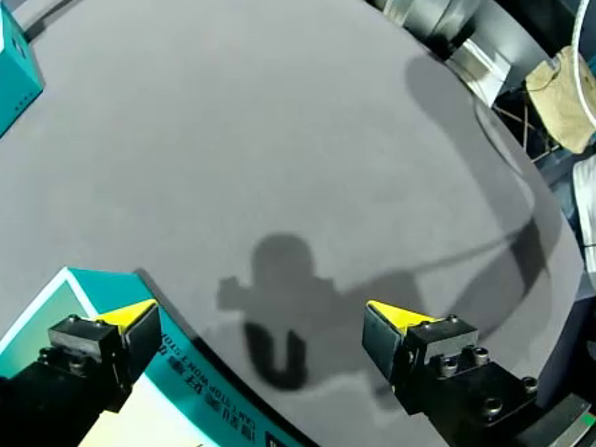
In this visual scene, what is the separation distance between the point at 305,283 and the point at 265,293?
0.156ft

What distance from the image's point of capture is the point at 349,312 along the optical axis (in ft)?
1.065

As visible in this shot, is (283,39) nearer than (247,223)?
No

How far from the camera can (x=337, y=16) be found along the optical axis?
0.419 meters

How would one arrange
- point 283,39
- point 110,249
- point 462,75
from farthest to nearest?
point 462,75 > point 283,39 > point 110,249

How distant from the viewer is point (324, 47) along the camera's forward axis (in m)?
0.397

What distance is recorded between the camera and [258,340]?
0.305 meters

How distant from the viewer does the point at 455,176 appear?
0.380 m

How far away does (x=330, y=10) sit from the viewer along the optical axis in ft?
1.382

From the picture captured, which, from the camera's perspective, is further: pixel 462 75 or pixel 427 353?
pixel 462 75

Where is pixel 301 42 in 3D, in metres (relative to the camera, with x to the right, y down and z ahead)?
(0.010, -0.293, 0.394)

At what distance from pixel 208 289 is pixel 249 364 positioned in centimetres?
10.0

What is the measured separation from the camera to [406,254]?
1.138 ft

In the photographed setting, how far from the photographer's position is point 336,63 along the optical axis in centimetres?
39.2

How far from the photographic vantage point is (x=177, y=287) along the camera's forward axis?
0.304 meters

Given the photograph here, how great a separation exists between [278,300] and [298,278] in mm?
34

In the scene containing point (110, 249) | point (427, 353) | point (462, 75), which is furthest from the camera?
point (462, 75)

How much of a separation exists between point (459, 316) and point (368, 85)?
1.200 ft

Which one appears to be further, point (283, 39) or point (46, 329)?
point (283, 39)

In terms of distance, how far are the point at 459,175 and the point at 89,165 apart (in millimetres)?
545

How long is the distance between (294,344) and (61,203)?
1.211 feet

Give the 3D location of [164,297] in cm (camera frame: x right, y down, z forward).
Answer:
(-15.4, 8.9, 30.0)

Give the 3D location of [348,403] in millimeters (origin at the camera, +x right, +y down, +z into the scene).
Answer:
(67, 226, 302)
